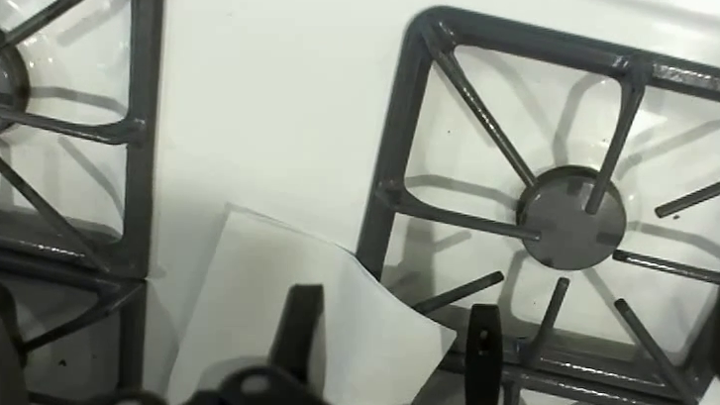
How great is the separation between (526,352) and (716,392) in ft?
0.469

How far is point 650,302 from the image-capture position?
51.1 centimetres

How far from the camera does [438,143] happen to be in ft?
1.576

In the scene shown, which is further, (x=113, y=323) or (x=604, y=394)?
(x=113, y=323)

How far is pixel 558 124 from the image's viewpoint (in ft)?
1.511

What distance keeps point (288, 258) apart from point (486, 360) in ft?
0.491

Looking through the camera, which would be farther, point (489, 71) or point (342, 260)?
point (342, 260)

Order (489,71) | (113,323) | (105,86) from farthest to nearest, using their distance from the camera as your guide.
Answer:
(113,323) > (105,86) > (489,71)

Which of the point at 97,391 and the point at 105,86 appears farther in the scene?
the point at 97,391

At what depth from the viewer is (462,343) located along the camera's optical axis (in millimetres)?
520

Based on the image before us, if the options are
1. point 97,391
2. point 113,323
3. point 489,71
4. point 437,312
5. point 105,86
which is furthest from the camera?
point 97,391

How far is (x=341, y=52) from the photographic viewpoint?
440 mm

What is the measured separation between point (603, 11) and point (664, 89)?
0.074 metres

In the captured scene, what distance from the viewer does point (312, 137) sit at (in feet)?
1.533

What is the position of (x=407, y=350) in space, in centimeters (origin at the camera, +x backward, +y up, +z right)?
(-47.6, -9.8, 3.2)

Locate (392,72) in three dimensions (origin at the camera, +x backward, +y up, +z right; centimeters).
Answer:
(-44.1, 7.8, 2.0)

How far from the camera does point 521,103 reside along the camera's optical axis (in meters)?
0.458

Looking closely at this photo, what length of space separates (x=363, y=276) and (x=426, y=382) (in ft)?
0.380

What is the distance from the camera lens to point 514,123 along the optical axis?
46.5 centimetres

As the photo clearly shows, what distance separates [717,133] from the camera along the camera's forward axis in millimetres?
450

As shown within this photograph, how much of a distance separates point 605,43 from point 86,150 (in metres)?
0.348

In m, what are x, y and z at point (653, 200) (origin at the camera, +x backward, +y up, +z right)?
(-0.480, 0.001, 0.196)

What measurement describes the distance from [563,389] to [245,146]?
28.1 cm
